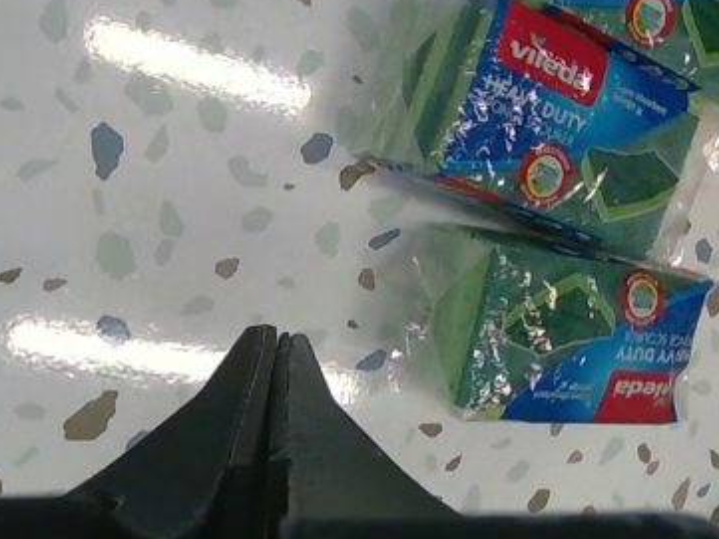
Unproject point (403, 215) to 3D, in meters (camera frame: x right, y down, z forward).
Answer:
(0.020, -0.025, 0.357)

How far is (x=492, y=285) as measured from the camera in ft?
1.015

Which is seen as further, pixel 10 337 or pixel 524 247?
pixel 524 247

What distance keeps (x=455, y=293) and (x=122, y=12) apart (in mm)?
171

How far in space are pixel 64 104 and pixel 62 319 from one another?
3.28 inches

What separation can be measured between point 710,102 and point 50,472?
0.319m

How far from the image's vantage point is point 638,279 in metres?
0.338

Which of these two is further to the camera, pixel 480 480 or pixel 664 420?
pixel 480 480

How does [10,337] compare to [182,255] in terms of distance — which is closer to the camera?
[10,337]

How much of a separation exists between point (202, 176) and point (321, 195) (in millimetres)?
54

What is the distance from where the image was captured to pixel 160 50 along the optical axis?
0.294 meters

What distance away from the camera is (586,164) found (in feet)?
1.028

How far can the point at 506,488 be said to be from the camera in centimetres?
41.8

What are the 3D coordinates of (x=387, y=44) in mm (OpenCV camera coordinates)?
(12, -99, 335)

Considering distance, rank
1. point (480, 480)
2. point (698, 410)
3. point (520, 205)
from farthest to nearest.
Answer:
point (698, 410)
point (480, 480)
point (520, 205)

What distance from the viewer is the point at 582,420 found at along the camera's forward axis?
34.2 cm

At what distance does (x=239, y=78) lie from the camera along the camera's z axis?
310 millimetres

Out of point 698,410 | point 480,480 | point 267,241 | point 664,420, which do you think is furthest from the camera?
point 698,410

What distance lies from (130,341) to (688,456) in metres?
0.339

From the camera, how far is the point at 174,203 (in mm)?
309

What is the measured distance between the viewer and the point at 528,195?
30.6cm

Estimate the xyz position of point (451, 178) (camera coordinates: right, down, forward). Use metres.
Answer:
(0.034, -0.035, 0.292)

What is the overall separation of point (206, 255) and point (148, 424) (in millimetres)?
75
